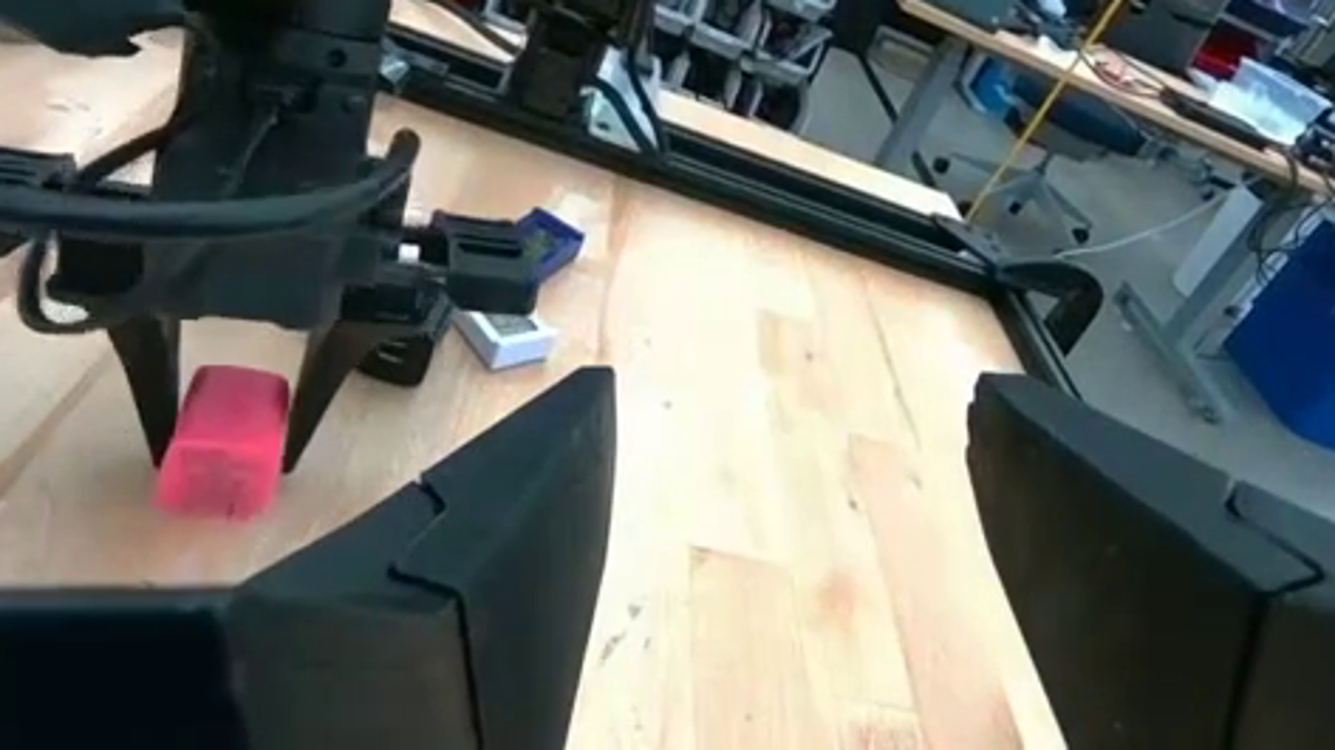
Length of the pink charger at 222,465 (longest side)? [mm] 50 millimeters.
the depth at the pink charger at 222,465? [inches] 11.6 inches.
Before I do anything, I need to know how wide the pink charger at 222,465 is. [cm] 3.2 centimeters.
